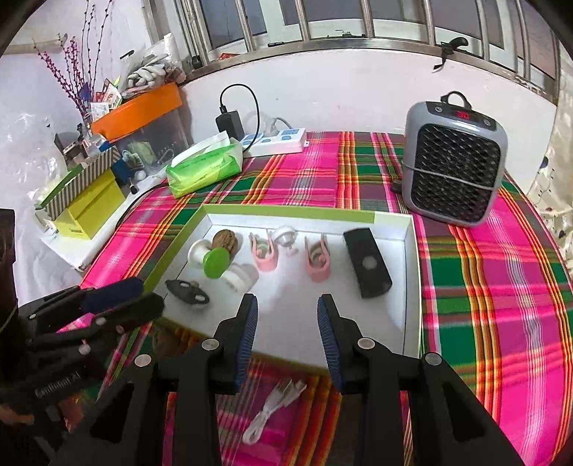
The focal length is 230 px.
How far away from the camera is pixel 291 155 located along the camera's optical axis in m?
0.409

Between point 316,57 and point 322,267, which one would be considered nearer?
point 322,267

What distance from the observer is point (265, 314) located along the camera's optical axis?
0.618 ft

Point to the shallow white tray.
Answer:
(413, 277)

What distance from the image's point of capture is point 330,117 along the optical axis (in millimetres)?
479

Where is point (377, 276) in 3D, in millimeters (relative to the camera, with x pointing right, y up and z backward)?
(73, -34, -170)

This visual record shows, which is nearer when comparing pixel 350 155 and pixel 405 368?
pixel 405 368

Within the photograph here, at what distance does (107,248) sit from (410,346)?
0.453 m

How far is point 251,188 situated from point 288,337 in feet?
0.769

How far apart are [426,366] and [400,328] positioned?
0.354ft

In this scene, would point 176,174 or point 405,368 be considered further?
point 176,174

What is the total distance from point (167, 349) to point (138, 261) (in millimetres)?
172

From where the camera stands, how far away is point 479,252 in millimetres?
183

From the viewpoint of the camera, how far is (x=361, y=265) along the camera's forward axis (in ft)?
0.593

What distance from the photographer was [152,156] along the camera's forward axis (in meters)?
0.498

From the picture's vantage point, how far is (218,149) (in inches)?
14.59

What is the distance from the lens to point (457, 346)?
5.08 inches

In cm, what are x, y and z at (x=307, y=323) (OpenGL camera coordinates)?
(1.7, -7.4, -17.6)
